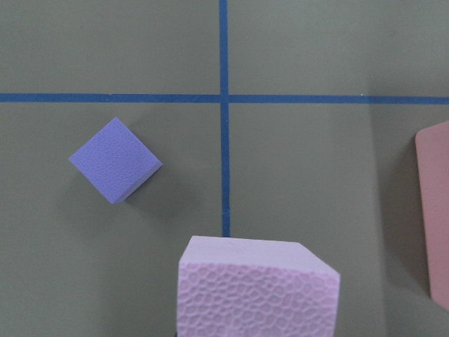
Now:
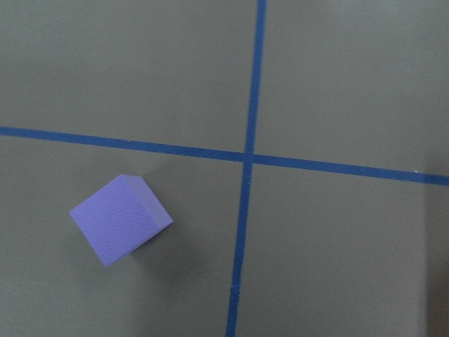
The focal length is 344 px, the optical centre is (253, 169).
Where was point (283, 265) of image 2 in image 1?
[266, 187]
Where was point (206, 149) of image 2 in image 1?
[184, 95]
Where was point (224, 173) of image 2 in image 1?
[203, 114]
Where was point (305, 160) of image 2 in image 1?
[272, 95]
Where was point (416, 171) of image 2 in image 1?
[362, 94]
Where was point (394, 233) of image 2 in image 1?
[352, 147]
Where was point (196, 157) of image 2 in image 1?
[175, 103]
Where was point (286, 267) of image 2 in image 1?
[269, 189]
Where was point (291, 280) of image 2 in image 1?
[274, 199]
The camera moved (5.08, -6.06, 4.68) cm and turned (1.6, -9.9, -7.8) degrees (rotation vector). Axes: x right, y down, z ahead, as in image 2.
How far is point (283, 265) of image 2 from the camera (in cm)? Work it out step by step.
Match in image 1: (266, 187)
Lens distortion: small
With the camera's turn undone = (266, 187) rotated by (-1.6, 9.9, 7.8) degrees = (323, 203)
Shift in y = 203 - 265 = -62 px
Pixels from centre = 203 - 169 = 34 px
Depth = (focal length * move down - pixels from centre * move ahead) / shift = (344 * (-6.06) - 34 * 4.68) / (-62) = (-2084.64 - 159.12) / (-62) = -2243.76 / (-62) = 36.2 cm
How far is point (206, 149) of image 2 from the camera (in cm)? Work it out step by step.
Match in image 1: (184, 95)
Lens distortion: small
With the camera's turn undone = (184, 95) rotated by (-1.6, 9.9, 7.8) degrees = (254, 102)
Shift in x = 254 - 206 = 48 px
Pixels from centre = 254 - 253 = 1 px
Depth = (focal length * move right - pixels from centre * move ahead) / shift = (344 * 5.08 - 1 * 4.68) / 48 = (1747.52 - 4.68) / 48 = 1742.84 / 48 = 36.3 cm
